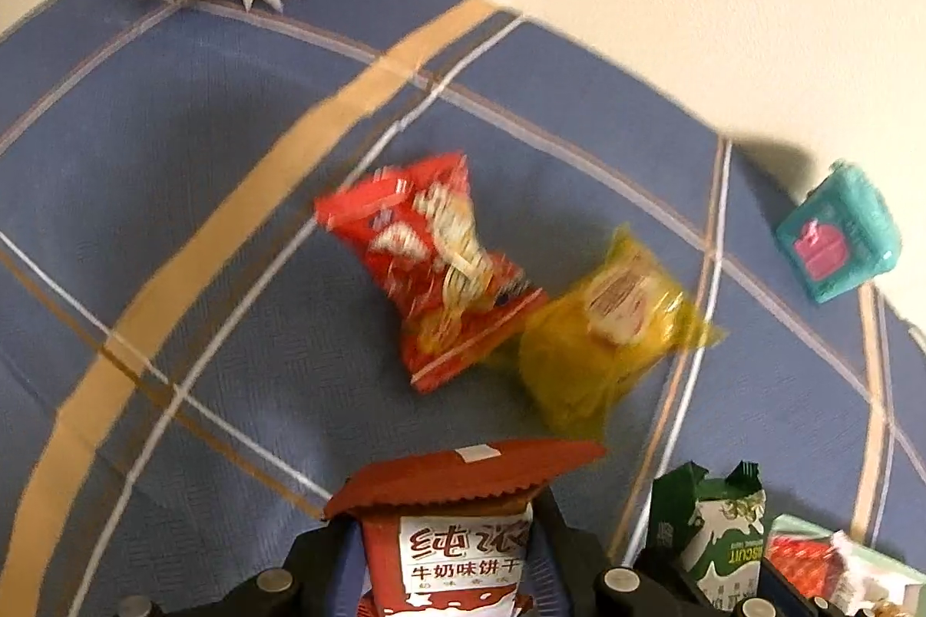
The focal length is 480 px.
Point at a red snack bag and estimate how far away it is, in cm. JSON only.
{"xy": [458, 297], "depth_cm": 16.9}
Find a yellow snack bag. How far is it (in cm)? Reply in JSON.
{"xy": [582, 352], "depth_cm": 16.4}
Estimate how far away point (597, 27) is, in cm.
28.5
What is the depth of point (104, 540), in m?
0.140
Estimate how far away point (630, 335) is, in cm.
16.7
